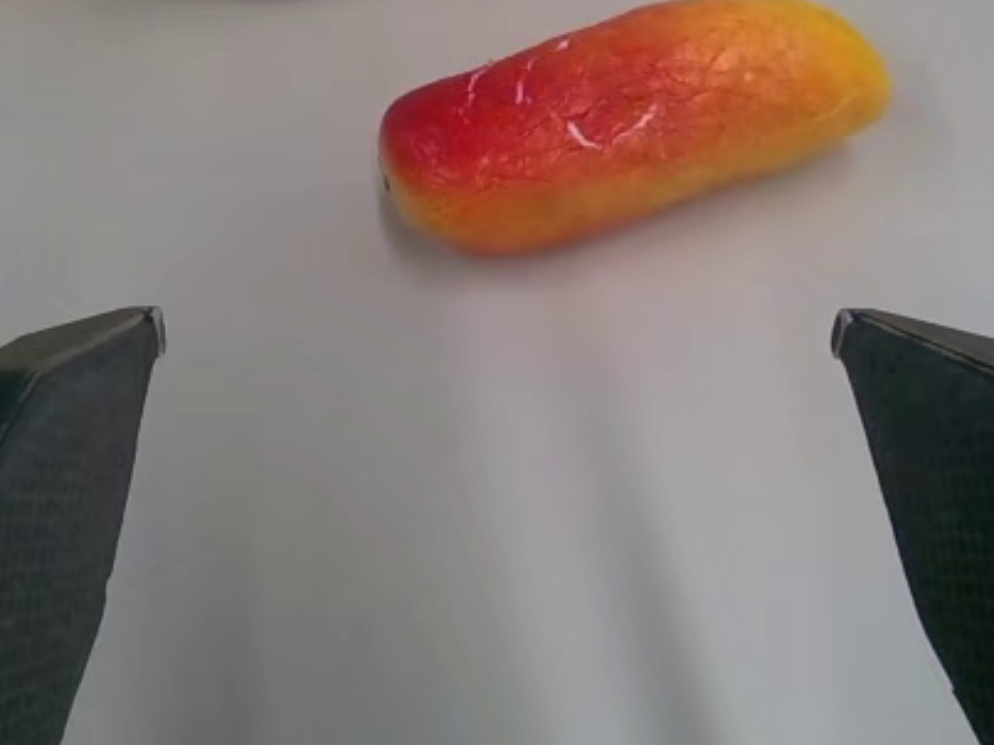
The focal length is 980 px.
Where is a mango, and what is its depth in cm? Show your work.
Position in the image: (664, 104)
Endpoints: (395, 201), (860, 35)
Apparent span = √((860 - 395)² + (201 - 35)²) = 494 px
Real span ≈ 11.1 cm
Depth = focal length · real span / apparent span = 980 · 11.1 / 494 = 22.0 cm
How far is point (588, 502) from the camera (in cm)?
20.6
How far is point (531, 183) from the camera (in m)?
0.22
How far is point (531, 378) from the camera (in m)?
0.22
